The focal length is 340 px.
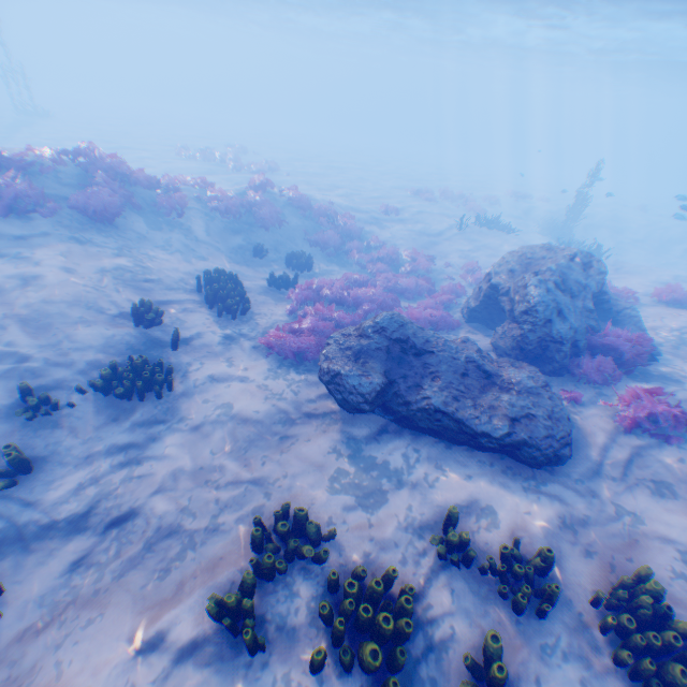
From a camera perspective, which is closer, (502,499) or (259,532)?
(259,532)

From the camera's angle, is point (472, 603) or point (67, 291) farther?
point (67, 291)

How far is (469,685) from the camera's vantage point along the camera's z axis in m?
3.93

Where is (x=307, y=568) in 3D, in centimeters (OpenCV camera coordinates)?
(-53, 329, 503)

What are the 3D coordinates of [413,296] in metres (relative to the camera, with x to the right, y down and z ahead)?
(3.00, -1.99, 14.64)

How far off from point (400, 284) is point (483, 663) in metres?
12.2

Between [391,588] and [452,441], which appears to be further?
[452,441]

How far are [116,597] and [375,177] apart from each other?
108ft

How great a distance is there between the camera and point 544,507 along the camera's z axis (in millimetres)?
5676

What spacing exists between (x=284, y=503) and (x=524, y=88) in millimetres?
101700

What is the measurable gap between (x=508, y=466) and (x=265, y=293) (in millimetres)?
8837

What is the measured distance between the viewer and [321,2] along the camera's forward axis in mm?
33500

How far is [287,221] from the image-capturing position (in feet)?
54.1

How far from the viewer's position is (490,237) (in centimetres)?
2111

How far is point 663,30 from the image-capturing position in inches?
1014

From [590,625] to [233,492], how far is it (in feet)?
17.6

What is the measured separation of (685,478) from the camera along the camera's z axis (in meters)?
5.88

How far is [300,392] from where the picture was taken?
804 cm

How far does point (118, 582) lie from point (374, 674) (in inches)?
143

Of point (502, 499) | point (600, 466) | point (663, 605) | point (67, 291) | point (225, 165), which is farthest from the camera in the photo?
point (225, 165)

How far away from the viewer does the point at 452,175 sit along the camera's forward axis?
128 ft

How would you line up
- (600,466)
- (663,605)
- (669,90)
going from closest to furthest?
(663,605), (600,466), (669,90)

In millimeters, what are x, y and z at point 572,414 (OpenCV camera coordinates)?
(4808, 1498, 7207)
